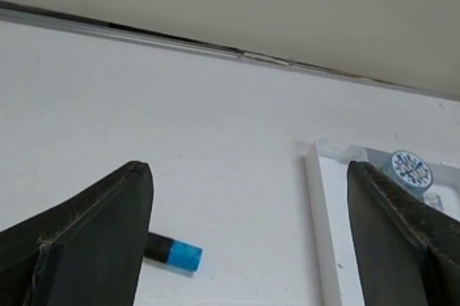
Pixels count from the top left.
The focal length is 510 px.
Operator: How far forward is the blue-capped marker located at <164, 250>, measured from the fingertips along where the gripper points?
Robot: 133 millimeters
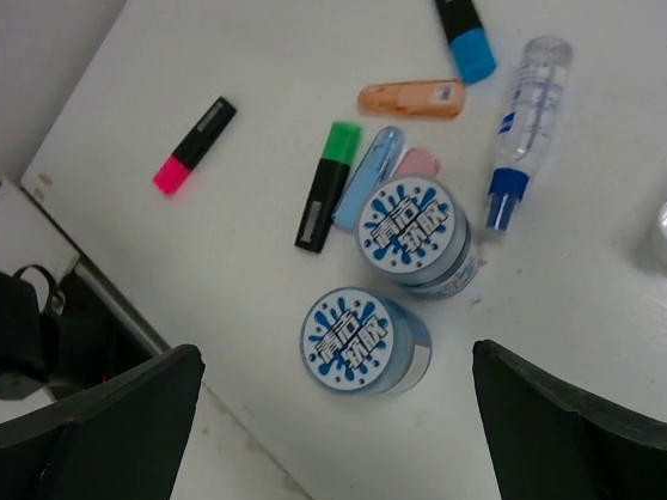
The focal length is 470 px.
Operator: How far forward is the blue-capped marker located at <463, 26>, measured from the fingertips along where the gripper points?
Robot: 284 millimeters
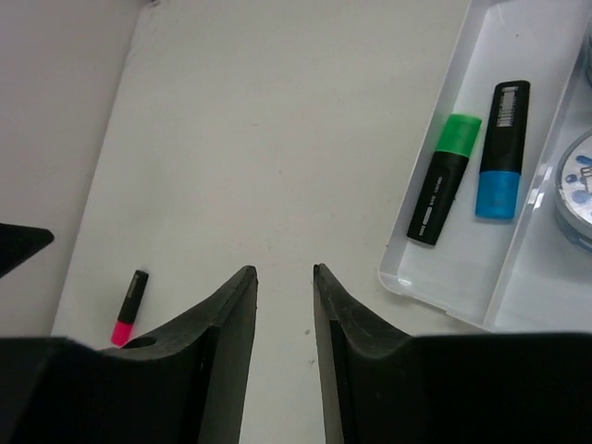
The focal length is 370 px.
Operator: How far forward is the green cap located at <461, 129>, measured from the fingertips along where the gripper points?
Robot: 156 millimeters
